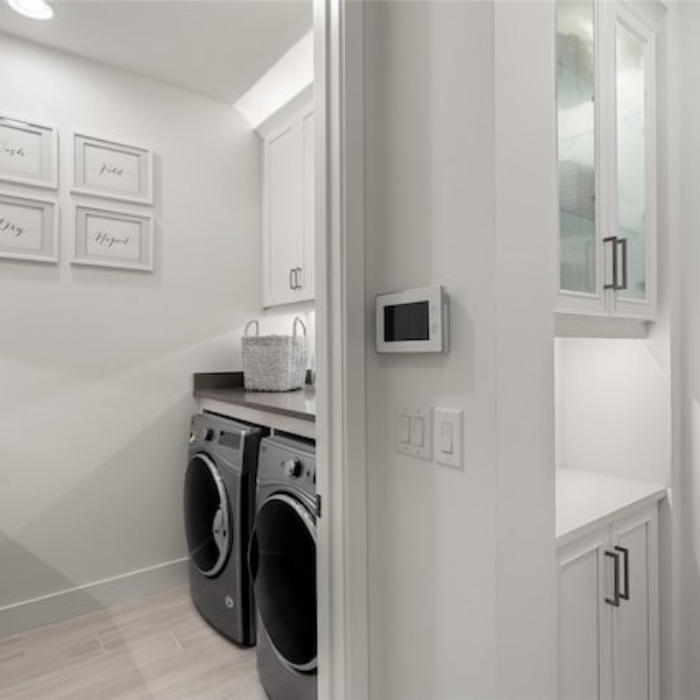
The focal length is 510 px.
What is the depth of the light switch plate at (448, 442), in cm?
99.9
